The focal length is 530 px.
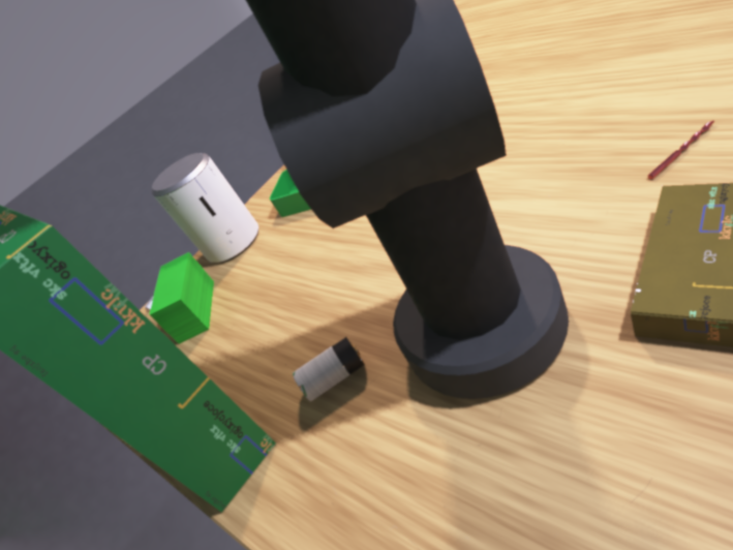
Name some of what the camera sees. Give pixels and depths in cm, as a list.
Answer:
- box [99, 350]: 29.4 cm
- block [183, 299]: 51.9 cm
- can [206, 208]: 57.9 cm

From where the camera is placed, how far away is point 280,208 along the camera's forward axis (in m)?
0.634

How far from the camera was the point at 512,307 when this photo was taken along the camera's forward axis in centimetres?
34.0

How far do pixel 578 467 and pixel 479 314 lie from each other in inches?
3.94

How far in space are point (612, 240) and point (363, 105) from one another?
249 millimetres

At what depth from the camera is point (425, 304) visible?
334mm

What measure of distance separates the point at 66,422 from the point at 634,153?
178.9cm

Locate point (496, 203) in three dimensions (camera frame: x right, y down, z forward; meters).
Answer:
(0.119, -0.066, 0.487)

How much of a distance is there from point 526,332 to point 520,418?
5.3cm

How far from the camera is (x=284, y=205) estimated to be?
630 mm

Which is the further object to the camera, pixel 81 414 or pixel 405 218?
pixel 81 414

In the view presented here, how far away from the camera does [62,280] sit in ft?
0.900

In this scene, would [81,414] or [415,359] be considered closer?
[415,359]

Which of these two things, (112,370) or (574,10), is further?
(574,10)

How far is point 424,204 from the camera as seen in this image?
27.5cm

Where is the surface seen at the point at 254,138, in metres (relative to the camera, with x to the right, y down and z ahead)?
(-0.584, -0.717, 2.789)

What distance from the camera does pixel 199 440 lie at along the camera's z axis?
1.144 ft

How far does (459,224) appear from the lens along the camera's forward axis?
288mm
